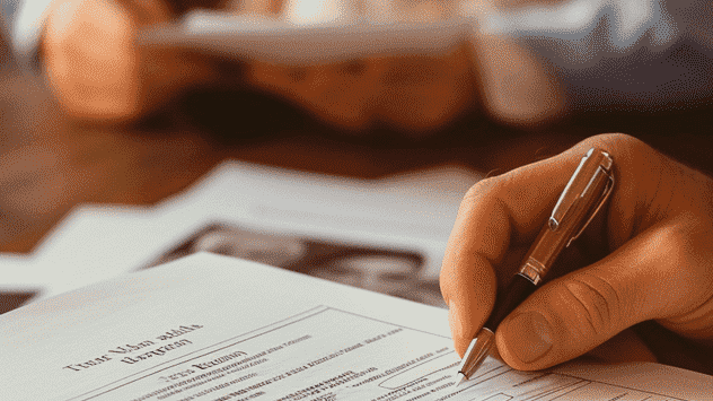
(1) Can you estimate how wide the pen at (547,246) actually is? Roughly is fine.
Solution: 0.01 metres
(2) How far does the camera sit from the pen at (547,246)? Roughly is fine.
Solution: 0.49 metres
